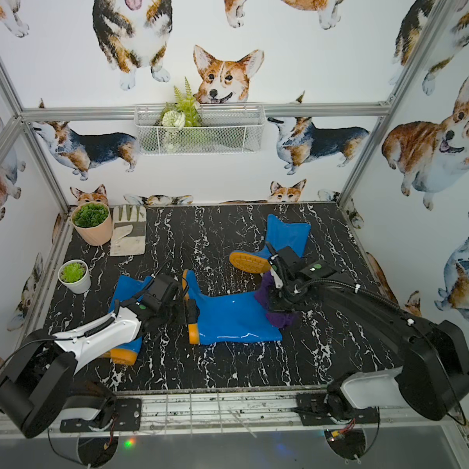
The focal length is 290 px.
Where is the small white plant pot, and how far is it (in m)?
(74, 274), 0.915 m
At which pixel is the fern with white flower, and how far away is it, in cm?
(181, 120), 82.9 cm
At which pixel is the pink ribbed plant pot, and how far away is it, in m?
(92, 221), 1.043 m
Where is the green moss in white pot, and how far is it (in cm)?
(71, 273), 91.0 cm
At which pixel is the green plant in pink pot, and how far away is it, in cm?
(88, 215), 104.2 cm
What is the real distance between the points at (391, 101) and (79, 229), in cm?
111.0
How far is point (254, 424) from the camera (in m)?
0.75
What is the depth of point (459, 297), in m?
0.75
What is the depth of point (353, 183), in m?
1.17
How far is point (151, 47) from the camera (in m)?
0.82
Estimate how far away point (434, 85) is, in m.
0.81
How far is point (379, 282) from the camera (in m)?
1.05
